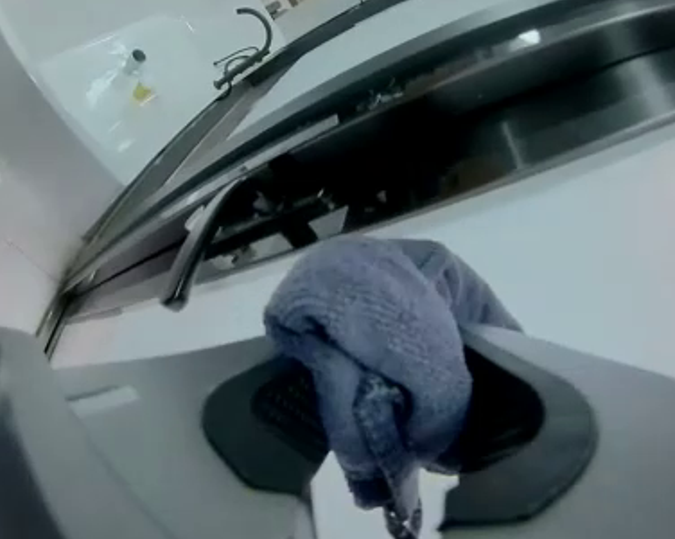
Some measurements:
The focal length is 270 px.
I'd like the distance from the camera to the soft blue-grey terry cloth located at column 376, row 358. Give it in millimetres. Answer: Relative to the camera, the soft blue-grey terry cloth located at column 376, row 358 sits at a depth of 77 mm.
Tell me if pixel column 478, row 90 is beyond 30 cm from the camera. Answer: No.
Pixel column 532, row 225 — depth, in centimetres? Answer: The range from the camera to pixel column 532, row 225 is 11.6 cm.
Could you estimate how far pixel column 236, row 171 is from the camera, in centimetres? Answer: The estimated depth of pixel column 236, row 171 from the camera is 26.7 cm.
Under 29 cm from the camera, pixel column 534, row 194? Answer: Yes.
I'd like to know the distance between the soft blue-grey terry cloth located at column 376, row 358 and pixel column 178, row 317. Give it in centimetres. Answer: The 3D distance between the soft blue-grey terry cloth located at column 376, row 358 and pixel column 178, row 317 comes to 27.3 cm.
